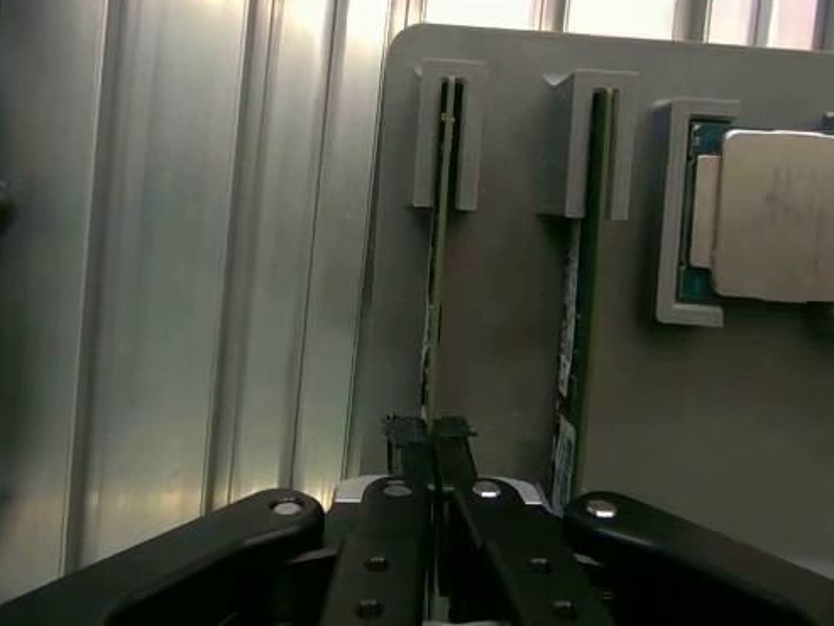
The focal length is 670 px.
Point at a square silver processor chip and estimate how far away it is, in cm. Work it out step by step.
Position in the image: (790, 219)
Endpoints: (785, 302), (796, 133)
Apparent size = sqrt((796 - 785)**2 + (302 - 133)**2) = 169 px
True size ~ 4.3 cm
Distance = focal length * true size / apparent size = 670 * 4.3 / 169 = 17.0 cm
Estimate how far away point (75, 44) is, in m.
0.18
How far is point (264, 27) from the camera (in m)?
0.19
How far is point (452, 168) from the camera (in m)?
0.17
